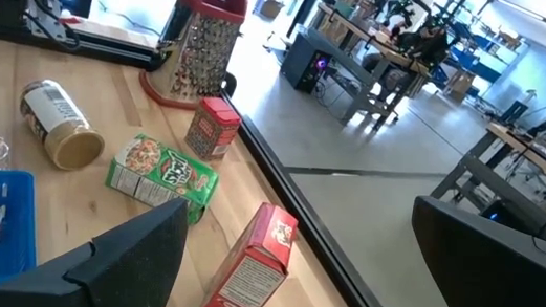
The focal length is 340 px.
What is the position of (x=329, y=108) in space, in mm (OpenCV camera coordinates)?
(598, -475, 3604)

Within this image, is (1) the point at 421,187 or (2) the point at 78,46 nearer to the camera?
(2) the point at 78,46

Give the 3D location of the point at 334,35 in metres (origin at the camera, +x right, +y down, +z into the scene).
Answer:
(0.645, -1.231, 3.549)

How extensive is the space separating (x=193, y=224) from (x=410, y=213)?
8.282 feet

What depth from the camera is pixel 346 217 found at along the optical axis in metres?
2.223

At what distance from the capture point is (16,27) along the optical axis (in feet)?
1.851

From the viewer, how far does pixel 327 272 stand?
1.573ft

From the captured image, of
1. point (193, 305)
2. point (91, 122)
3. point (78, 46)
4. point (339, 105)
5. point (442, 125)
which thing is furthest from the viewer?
point (442, 125)

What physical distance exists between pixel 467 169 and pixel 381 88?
4.255 feet

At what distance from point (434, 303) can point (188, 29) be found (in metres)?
2.053

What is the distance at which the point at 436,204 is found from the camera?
0.096 metres

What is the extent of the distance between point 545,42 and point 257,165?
5.178 meters

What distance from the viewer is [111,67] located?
2.133 feet

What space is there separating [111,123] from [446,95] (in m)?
5.228

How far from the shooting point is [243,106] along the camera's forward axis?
2.806 metres

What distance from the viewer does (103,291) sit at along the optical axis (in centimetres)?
6.3

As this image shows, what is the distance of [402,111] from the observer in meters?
4.677

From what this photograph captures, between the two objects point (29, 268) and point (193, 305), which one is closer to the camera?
point (29, 268)

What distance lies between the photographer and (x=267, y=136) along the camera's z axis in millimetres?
2586

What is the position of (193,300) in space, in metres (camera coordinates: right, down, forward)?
(-0.084, 0.155, 0.358)

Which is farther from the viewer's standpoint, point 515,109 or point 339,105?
point 515,109

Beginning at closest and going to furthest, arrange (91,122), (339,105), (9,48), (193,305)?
(193,305) → (91,122) → (9,48) → (339,105)

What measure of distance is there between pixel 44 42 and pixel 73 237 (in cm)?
41.3
